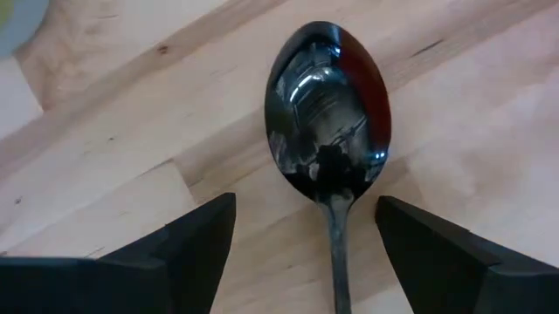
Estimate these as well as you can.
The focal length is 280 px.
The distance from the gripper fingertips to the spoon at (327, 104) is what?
4.1 cm

